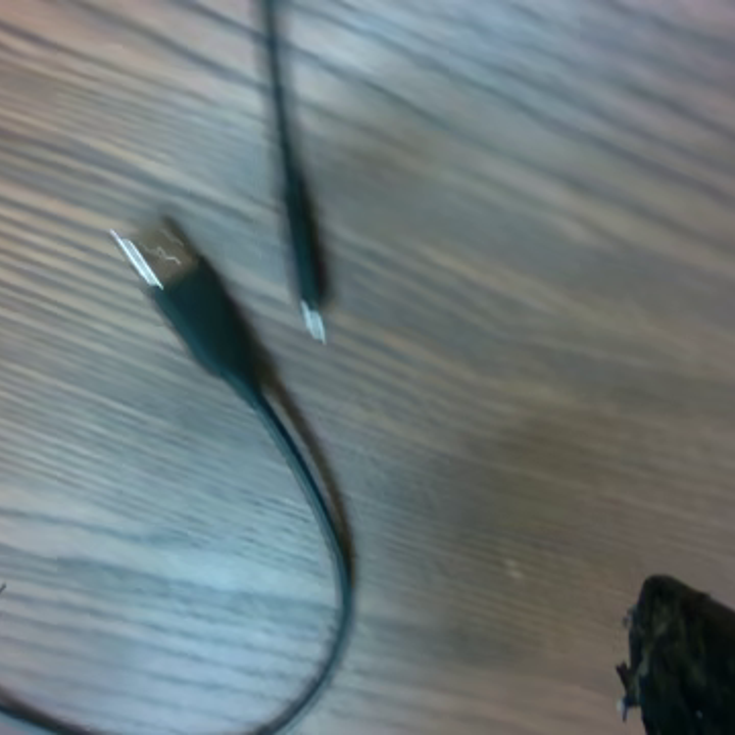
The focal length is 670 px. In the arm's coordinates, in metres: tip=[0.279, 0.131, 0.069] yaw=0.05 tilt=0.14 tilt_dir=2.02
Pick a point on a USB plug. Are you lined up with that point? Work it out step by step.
USB plug: pixel (188, 295)
Where the gripper would land: (331, 413)
Error right in the picture ≈ -0.035 m
Error up in the picture ≈ 0.030 m
Picture right, in the arm's axes = (cos(yaw), sin(yaw)) = (cos(0.05), sin(0.05)) = (0.999, 0.050)
Picture up, in the arm's axes = (-sin(yaw), cos(yaw)) = (-0.050, 0.999)
Move = error right * picture right + error up * picture up = -0.035 * (0.999, 0.050) + 0.030 * (-0.050, 0.999) = (-0.036, 0.028) m
New position = tip + move = (0.279, 0.131) + (-0.036, 0.028) = (0.243, 0.159) m
Distance to move = sqrt((-0.036)^2 + 0.028^2) = 0.046 m
Lined up (within 0.02 m)? 0.046 >= 0.02, so no
